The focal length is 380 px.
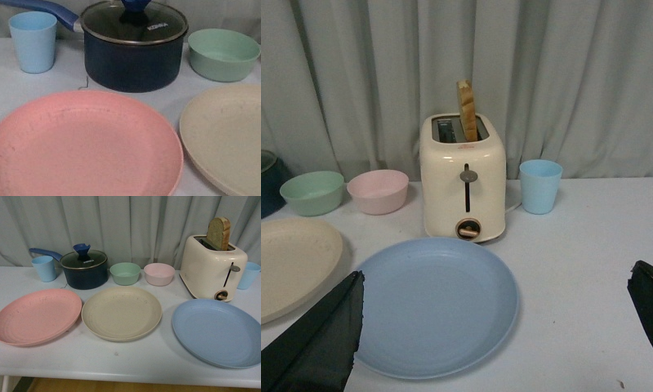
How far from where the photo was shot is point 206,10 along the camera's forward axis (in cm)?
67.9

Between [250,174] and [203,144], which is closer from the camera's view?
[250,174]

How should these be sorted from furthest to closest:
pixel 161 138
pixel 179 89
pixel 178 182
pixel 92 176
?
1. pixel 179 89
2. pixel 161 138
3. pixel 92 176
4. pixel 178 182

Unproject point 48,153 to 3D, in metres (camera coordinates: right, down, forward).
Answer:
(-0.100, 0.068, 0.461)

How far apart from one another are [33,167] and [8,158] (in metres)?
0.031

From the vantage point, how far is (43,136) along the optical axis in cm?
48.4

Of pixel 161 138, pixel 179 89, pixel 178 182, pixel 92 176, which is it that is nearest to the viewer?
pixel 178 182

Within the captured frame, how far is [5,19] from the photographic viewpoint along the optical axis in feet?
2.214

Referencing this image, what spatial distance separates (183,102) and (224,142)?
3.97 inches

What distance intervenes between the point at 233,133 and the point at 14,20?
14.88 inches

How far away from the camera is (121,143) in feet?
1.597

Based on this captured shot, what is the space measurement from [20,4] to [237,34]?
0.384 metres

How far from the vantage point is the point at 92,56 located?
0.578m

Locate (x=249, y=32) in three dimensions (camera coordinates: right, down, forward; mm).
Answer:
(224, -125, 727)

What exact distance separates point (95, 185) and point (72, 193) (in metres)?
0.028

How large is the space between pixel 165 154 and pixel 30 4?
0.347 metres

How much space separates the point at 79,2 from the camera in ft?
2.142

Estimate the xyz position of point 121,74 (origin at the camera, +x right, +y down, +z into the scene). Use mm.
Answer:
(-14, -36, 565)

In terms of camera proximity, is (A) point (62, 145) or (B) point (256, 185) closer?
(B) point (256, 185)

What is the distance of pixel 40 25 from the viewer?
24.38 inches

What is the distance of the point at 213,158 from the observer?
1.543ft

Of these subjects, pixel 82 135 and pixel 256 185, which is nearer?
pixel 256 185

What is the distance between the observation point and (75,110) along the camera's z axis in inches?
20.52
